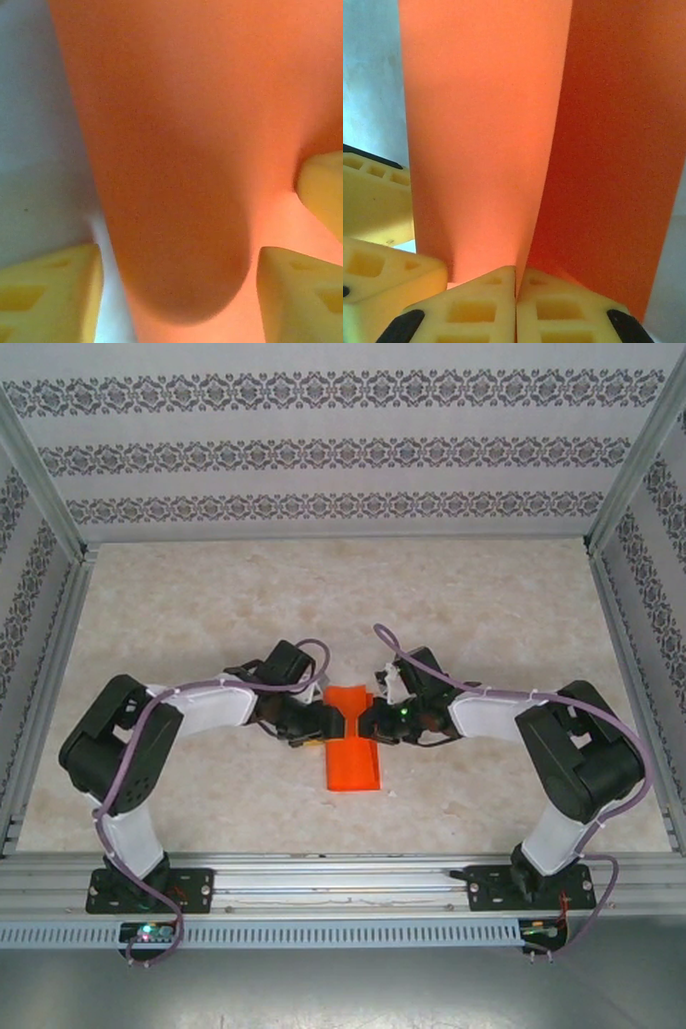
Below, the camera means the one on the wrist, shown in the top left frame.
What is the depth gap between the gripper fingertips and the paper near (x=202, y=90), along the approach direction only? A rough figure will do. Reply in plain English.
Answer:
Depth-wise, along the approach, the paper near (x=202, y=90) lies in front of the fingers by 0.01 metres.
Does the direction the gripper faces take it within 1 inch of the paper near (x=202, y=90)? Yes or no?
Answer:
No.
